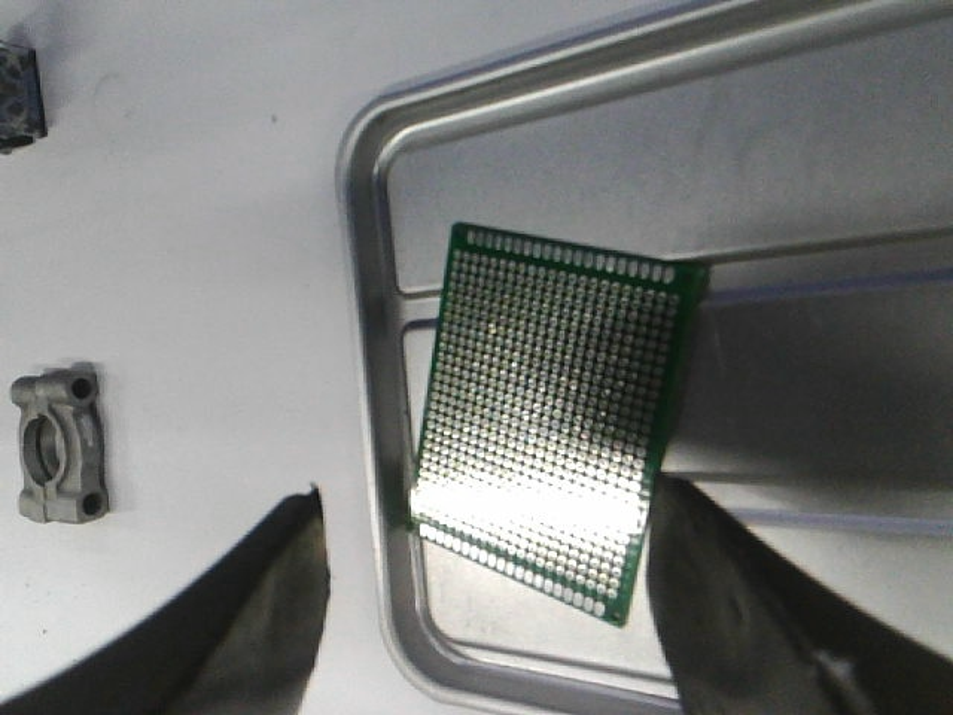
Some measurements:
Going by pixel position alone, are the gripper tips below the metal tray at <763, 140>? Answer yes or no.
yes
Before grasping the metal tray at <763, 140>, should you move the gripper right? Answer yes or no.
yes
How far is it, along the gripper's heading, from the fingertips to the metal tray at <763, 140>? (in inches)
approx. 1.8 inches
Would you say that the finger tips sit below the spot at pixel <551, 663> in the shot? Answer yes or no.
no
